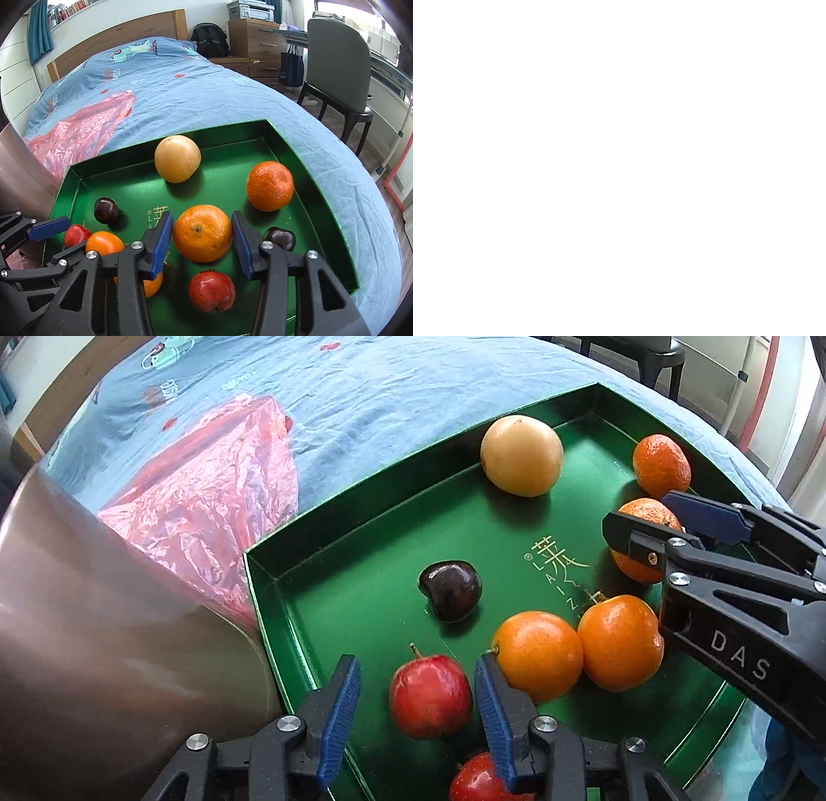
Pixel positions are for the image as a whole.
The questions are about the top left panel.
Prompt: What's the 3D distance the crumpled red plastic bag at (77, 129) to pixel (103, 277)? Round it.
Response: 41 cm

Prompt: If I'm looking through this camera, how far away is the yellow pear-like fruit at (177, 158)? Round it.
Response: 15 cm

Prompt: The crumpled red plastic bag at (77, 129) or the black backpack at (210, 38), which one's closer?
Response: The crumpled red plastic bag

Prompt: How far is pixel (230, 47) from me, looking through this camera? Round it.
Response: 128 cm

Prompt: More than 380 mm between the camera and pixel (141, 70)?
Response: Yes

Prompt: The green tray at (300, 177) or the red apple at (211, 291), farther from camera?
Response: The green tray

